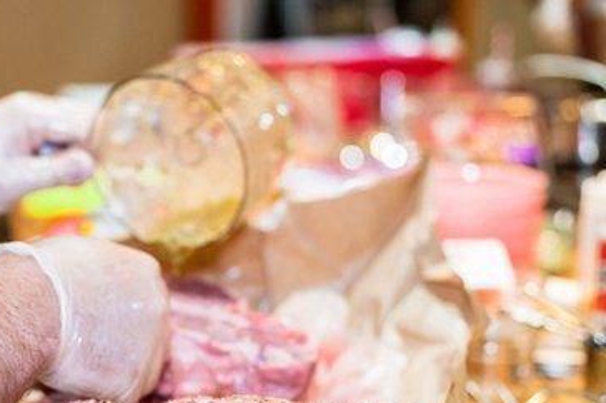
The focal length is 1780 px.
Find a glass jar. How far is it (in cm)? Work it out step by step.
Pixel: (190, 149)
Endpoints: (122, 223), (262, 70)
Size in the image = √((262 − 122)² + (223 − 70)²) = 207 px
True size ≈ 14.7 cm
Depth = focal length × true size / size in the image = 1780 × 14.7 / 207 = 126.4 cm
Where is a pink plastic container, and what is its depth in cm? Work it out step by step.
Pixel: (491, 205)
Endpoints: (433, 182), (541, 223)
Size in the image = √((541 − 433)² + (223 − 182)²) = 116 px
True size ≈ 9.2 cm
Depth = focal length × true size / size in the image = 1780 × 9.2 / 116 = 141.2 cm
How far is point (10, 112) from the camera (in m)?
1.289
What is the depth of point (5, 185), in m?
1.290
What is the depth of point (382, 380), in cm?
117.7
